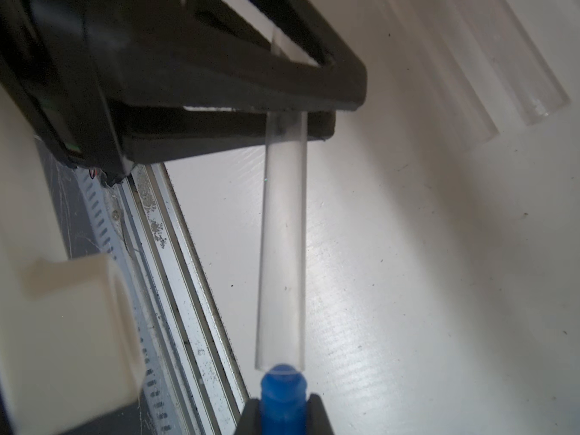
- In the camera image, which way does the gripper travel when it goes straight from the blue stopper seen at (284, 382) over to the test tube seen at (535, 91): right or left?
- right
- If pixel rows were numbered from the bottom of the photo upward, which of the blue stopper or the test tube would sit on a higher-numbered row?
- the test tube
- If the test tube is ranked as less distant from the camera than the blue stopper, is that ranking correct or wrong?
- wrong
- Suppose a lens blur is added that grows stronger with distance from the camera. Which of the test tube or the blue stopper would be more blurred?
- the test tube
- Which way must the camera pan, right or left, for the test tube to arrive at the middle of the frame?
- right
